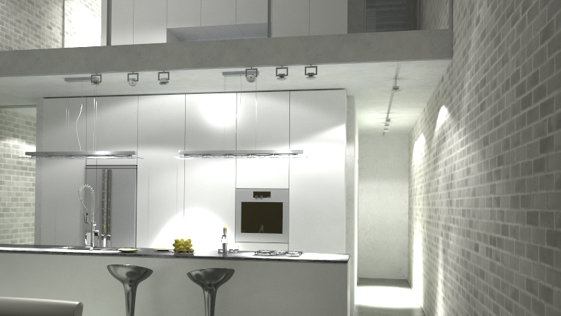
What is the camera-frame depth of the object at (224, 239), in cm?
723.8
